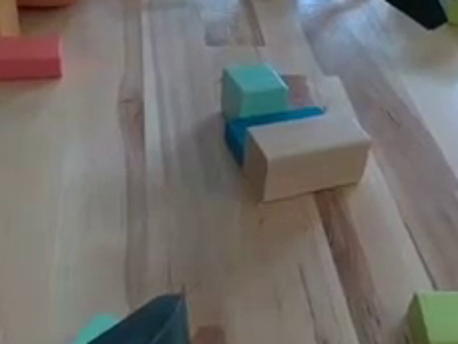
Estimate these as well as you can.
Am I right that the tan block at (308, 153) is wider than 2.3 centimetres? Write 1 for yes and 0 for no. 1
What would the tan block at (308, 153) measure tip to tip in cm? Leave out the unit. 6.6
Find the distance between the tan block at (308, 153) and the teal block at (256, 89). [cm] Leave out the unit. 6.0
